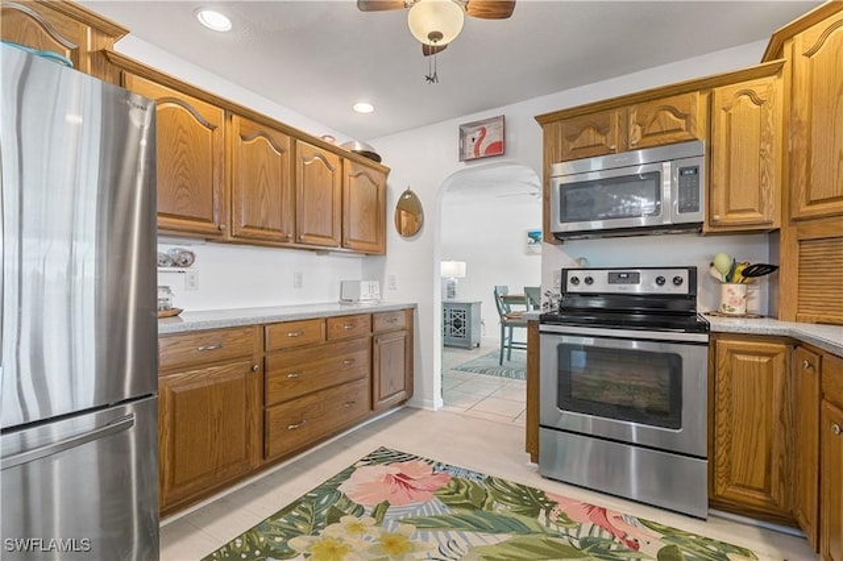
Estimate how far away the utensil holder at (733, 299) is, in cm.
217.6
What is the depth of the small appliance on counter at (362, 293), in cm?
340.8
